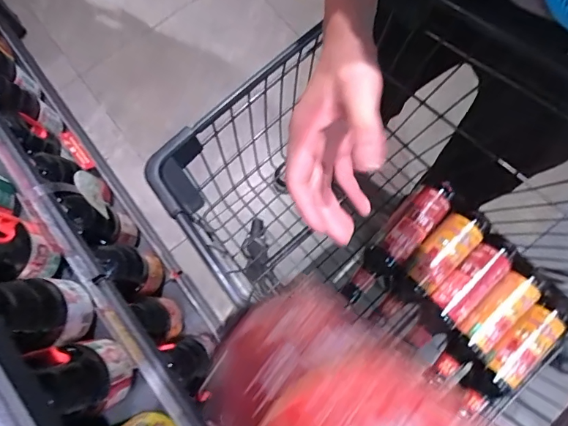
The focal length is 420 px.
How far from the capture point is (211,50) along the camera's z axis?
4.338 ft

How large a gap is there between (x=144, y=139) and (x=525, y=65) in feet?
3.429

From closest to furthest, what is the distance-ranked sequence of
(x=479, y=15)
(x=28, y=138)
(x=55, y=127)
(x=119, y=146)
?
(x=479, y=15)
(x=28, y=138)
(x=55, y=127)
(x=119, y=146)

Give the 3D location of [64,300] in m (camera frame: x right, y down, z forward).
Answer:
(-0.292, 0.116, 0.560)

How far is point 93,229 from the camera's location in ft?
2.656

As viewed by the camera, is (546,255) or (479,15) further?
(546,255)

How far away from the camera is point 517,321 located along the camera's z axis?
0.683 metres

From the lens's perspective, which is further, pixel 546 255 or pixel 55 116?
pixel 55 116

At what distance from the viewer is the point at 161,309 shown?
89.7 cm

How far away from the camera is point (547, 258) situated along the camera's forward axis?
646mm

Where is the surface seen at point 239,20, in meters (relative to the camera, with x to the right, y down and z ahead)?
(-0.140, -0.606, 1.329)

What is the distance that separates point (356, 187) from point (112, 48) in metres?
1.216

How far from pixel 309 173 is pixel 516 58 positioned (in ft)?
0.895

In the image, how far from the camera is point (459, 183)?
72.5cm

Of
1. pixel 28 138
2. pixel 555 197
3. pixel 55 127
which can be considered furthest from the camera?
pixel 55 127

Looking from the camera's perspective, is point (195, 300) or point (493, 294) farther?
point (195, 300)

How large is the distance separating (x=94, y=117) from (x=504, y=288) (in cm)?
115.9

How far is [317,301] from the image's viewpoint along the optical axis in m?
0.701

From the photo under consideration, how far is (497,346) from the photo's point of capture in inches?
26.33

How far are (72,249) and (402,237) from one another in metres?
0.527

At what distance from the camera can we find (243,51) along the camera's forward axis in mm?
1317

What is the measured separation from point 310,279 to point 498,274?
302 mm

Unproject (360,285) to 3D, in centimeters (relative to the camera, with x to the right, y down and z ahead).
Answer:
(12.2, 11.6, 67.0)
